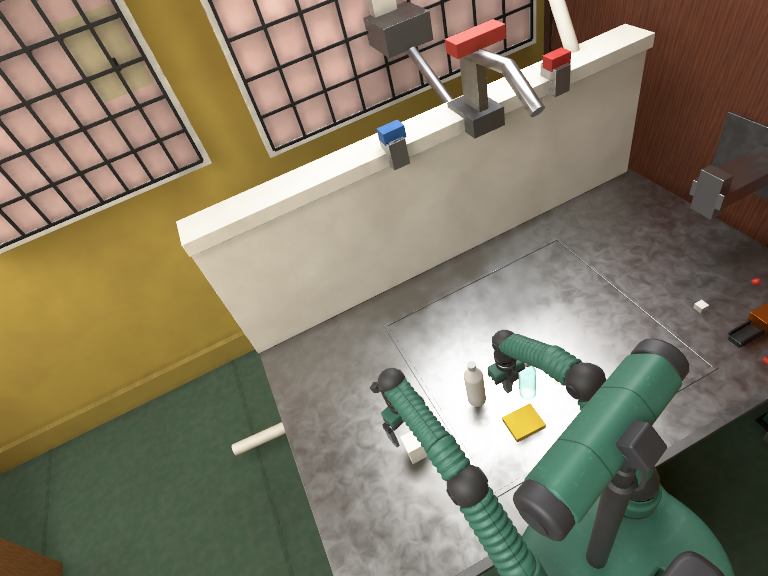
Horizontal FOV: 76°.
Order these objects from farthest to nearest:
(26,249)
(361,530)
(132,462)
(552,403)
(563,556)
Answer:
(132,462) → (26,249) → (552,403) → (361,530) → (563,556)

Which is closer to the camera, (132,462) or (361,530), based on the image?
(361,530)

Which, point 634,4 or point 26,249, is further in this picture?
point 26,249

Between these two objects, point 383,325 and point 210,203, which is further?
point 210,203

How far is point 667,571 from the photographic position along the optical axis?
96.9 centimetres

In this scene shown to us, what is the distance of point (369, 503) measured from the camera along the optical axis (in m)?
1.72

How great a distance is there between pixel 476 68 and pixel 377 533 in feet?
5.44

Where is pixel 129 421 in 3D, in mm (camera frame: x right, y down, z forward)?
(-1708, 896, 3292)

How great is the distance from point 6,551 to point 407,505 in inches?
83.44

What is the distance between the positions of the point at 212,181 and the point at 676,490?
9.137 feet

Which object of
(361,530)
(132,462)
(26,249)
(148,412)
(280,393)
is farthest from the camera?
(148,412)

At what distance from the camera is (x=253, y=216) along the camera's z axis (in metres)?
1.80

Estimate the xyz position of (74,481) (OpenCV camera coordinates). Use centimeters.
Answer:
(-193.4, 120.9, 306.4)

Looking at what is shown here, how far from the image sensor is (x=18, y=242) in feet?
7.66

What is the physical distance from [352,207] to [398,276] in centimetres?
48.8

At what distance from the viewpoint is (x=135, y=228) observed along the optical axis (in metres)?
2.64

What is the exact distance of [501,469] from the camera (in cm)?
170.0

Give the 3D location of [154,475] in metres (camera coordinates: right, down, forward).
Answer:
(-1.389, 1.135, 2.968)

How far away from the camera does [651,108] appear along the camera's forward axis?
244.3 centimetres

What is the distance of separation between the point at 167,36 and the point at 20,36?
54.4 cm

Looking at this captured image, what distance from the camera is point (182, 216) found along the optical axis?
2.71 meters

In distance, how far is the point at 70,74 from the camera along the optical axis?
2.04 meters

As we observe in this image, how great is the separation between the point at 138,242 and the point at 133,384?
1.11 m
